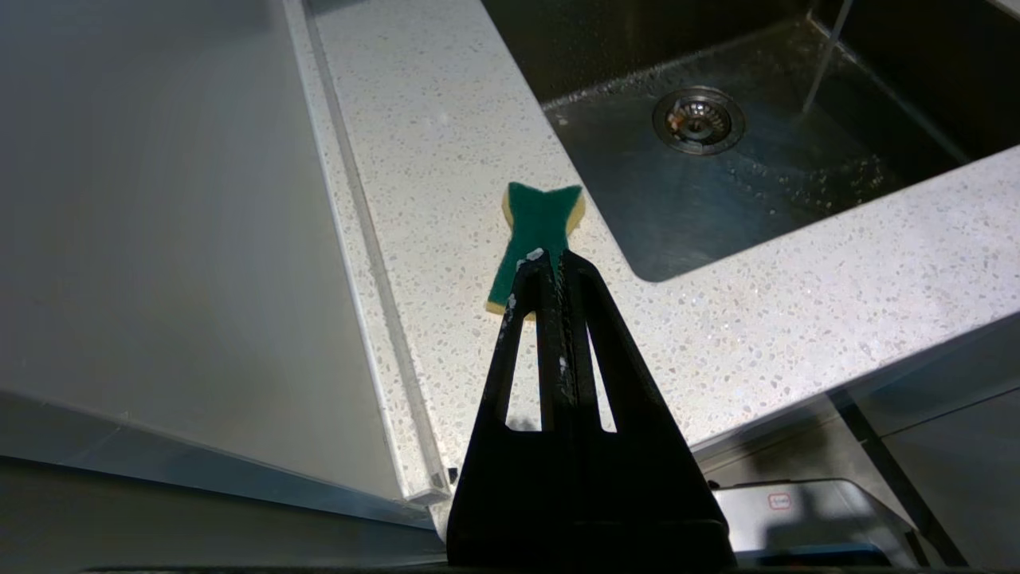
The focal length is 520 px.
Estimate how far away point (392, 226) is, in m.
0.376
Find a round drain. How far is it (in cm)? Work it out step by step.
Location: (699, 116)
Endpoints: (653, 120), (744, 120)
Apparent size = 744 - 653 = 91 px
Physical size: about 11.8 cm
Distance = focal length * physical size / apparent size = 520 * 11.8 / 91 = 67.4 cm
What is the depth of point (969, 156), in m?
0.606
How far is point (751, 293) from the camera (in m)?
0.327
